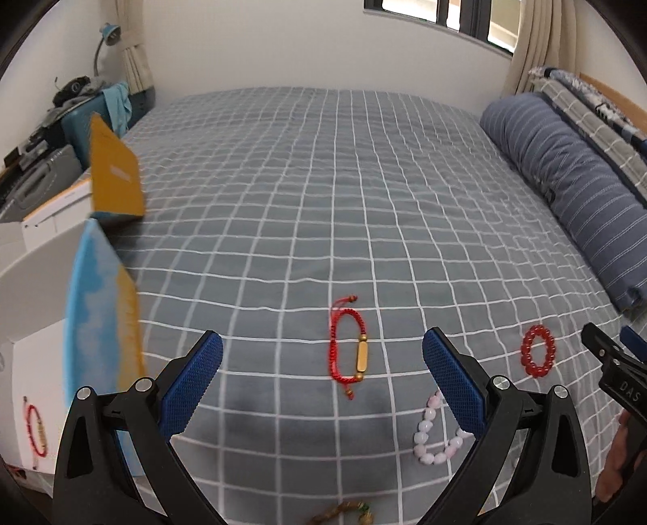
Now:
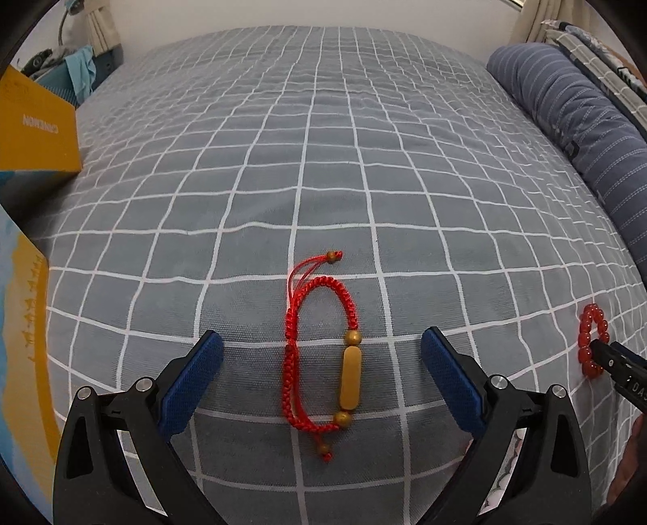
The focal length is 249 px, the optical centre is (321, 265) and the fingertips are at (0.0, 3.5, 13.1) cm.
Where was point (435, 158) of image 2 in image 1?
[419, 229]
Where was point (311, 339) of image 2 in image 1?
[342, 339]
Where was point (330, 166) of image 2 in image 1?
[349, 242]
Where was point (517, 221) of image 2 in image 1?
[474, 272]
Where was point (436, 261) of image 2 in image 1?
[411, 301]
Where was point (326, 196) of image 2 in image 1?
[348, 263]
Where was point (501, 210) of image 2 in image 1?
[462, 265]
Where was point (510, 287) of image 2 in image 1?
[460, 315]
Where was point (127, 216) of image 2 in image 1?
[215, 265]
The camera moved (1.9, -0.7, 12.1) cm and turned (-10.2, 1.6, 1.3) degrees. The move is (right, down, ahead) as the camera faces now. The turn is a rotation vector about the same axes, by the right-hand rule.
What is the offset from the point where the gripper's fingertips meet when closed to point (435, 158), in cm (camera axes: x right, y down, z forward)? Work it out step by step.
Same point in image 1: (419, 229)
Lens distortion: too large to triangulate
Depth ~ 21.9 cm
Right of the camera ~ 11.7 cm
Down from the camera ~ -11.0 cm
Offset = (right, down, depth) - fingertips = (11.7, -11.0, 21.9) - (0.0, 3.5, 13.1) = (11.7, -14.5, 8.8) cm
Between the fingers? no
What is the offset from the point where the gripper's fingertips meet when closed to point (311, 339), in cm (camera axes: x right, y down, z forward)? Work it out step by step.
Same point in image 1: (342, 339)
Lens distortion: small
Without the rotation = (342, 339) rotated by (10.2, -1.6, -1.3) degrees = (335, 292)
Shift in y = 292 - 339 = -47 px
Pixels from centre = 292 - 265 = 27 px
Depth = (focal length * move down - pixels from centre * move ahead) / shift = (249 * (-0.7) - 27 * 12.1) / (-47) = (-174.3 - 326.7) / (-47) = -501 / (-47) = 10.7 cm
Right of the camera = (x - centre x) * depth / focal length = (311 - 321) * 10.7 / 249 = -0.4 cm
Down from the camera = (y - centre y) * depth / focal length = (339 - 265) * 10.7 / 249 = 3.2 cm
Offset = (right, down, depth) - fingertips = (-0.4, 3.2, 10.7) - (0.0, 3.5, 13.1) = (-0.4, -0.3, -2.4) cm
Between the fingers? yes
